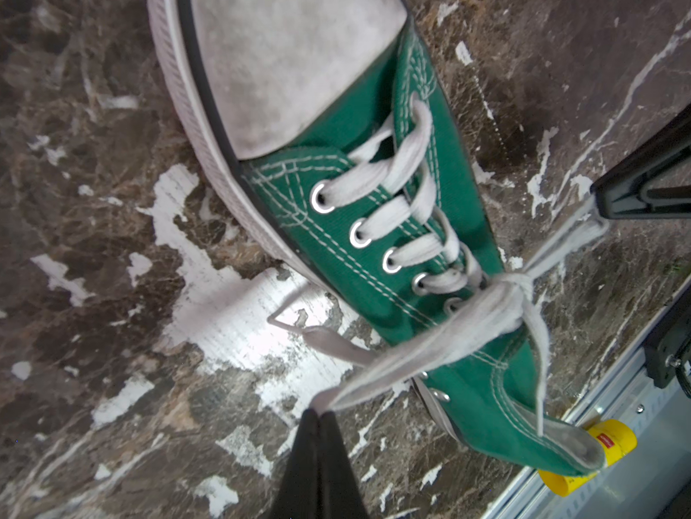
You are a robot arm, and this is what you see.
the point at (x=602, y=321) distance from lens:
10.7in
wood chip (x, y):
not in frame
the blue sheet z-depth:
no blue sheet in this image
